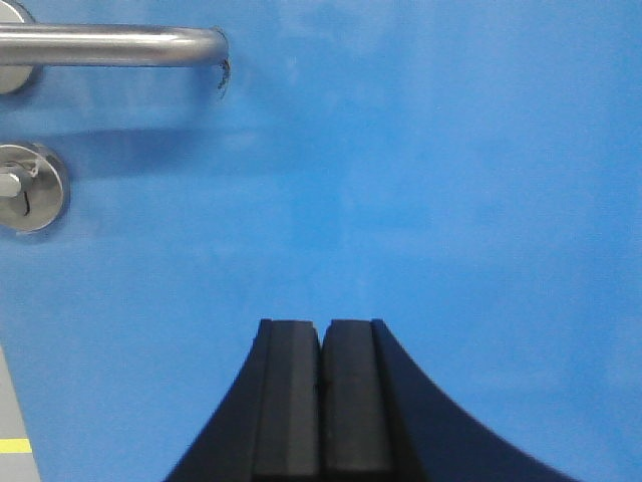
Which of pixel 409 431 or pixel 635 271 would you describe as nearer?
pixel 409 431

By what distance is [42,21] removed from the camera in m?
0.310

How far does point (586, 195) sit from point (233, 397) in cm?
35.5

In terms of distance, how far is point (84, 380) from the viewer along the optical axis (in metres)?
0.385

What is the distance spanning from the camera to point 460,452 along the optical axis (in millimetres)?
70

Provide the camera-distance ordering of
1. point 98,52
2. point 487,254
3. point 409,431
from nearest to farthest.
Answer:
point 409,431 → point 98,52 → point 487,254

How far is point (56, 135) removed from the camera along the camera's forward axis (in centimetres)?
32.4

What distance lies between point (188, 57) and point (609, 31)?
274 mm

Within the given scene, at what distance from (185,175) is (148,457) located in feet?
0.777

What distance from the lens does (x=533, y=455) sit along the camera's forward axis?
0.449 m

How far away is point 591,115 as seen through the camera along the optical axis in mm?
343

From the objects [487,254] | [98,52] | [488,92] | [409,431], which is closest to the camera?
[409,431]

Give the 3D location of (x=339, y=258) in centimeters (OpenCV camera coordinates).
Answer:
(1.6, 2.5, 36.8)

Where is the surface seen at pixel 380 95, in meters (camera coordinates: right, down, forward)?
(0.041, -0.086, 0.332)

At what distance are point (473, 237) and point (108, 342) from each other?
0.928 feet

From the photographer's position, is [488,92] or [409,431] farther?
[488,92]

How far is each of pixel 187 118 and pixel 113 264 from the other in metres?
0.118

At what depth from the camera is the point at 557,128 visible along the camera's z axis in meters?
0.342

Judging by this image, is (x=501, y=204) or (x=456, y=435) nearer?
(x=456, y=435)

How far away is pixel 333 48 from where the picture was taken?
1.056 feet

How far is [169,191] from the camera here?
34.9 centimetres

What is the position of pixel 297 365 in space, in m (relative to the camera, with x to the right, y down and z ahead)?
(-0.004, 0.027, 0.096)

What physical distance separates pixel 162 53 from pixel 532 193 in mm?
264
